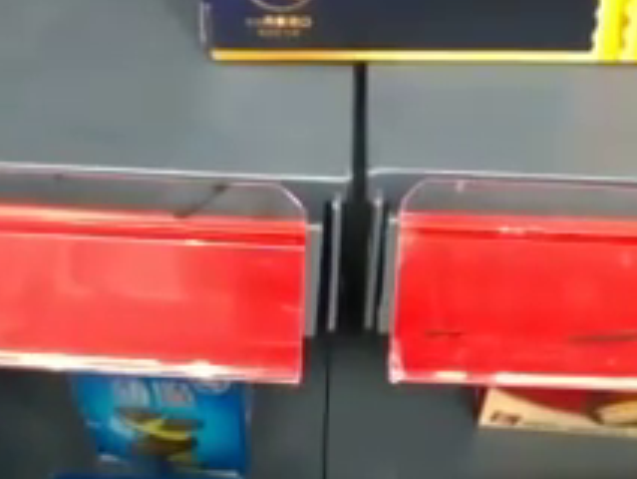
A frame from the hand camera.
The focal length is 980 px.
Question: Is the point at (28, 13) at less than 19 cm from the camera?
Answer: No

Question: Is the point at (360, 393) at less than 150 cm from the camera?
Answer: Yes

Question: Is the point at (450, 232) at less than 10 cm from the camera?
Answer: No

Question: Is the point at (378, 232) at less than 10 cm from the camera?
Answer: No

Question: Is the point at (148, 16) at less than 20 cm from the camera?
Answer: No

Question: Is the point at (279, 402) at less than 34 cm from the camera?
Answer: No

